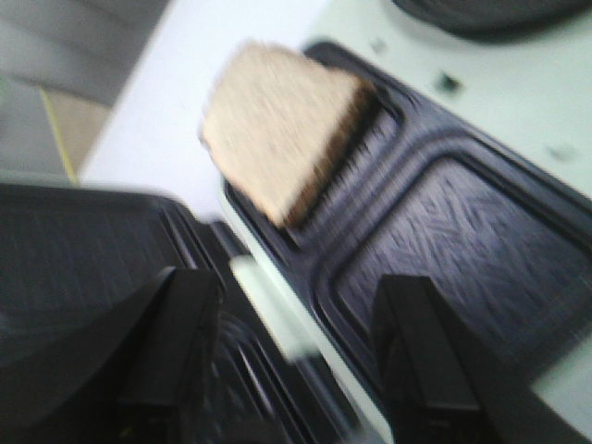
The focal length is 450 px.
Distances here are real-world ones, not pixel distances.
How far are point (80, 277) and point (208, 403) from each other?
94 mm

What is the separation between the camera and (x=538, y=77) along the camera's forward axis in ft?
0.68

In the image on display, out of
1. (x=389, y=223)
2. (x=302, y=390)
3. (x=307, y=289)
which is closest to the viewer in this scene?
(x=302, y=390)

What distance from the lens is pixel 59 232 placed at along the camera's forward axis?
0.26m

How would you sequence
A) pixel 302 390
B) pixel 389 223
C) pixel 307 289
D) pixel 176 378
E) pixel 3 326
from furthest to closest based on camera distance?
pixel 307 289, pixel 389 223, pixel 302 390, pixel 3 326, pixel 176 378

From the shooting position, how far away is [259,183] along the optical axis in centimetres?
29.9

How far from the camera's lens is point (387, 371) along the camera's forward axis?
0.10 metres

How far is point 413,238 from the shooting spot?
0.776 ft

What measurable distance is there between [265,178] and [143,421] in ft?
0.75

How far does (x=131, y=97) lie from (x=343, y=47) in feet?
1.33

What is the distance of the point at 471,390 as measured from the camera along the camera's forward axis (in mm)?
75

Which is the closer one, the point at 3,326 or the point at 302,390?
the point at 3,326

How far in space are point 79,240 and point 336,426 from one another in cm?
17.1

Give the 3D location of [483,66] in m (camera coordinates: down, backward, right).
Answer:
(-0.066, -0.224, 0.092)

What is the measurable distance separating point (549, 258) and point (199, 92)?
40.0 cm

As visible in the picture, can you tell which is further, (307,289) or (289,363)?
(307,289)

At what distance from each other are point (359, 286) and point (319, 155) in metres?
0.08

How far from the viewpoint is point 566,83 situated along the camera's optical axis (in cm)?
19.8

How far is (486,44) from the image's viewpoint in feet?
0.74

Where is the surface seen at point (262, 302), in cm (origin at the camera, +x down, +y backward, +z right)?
(6.0, -26.7, -2.0)

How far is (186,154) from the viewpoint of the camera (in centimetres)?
49.3

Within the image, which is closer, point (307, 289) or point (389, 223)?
point (389, 223)

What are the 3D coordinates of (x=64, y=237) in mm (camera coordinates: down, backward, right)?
(20, -257, -131)
